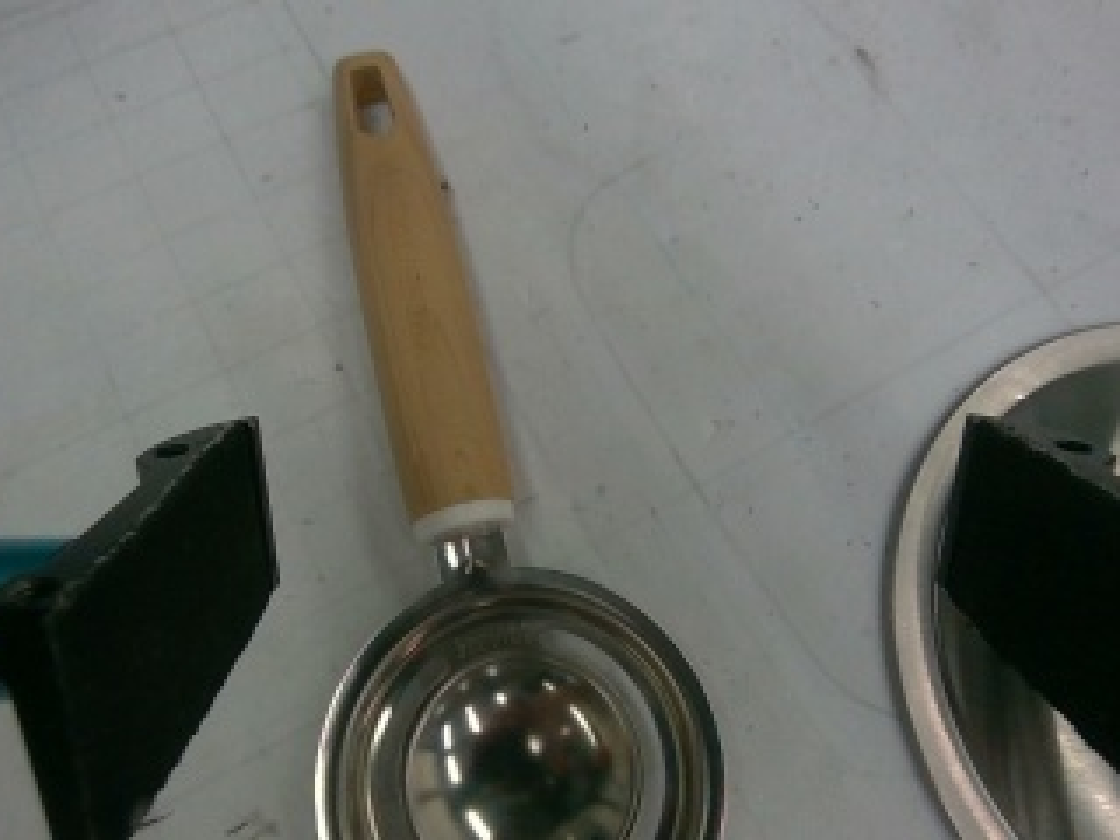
To grasp the handle located at 449,456, what opening width is needed? -> The handle located at 449,456 is roughly 2.3 cm across.
Along the viewing direction, how far away is the handle located at 449,456? -> The depth of the handle located at 449,456 is 14.7 cm.
